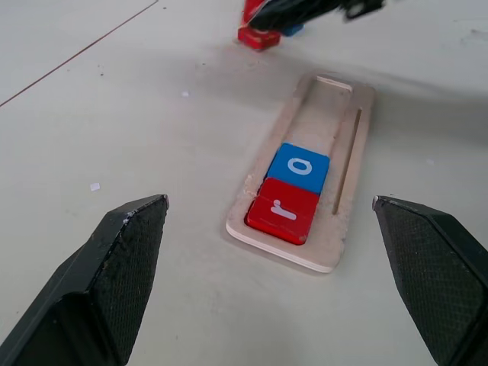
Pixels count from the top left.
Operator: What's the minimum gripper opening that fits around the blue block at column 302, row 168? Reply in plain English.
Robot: About 32 mm.
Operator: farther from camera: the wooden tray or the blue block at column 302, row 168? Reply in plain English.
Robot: The wooden tray is further.
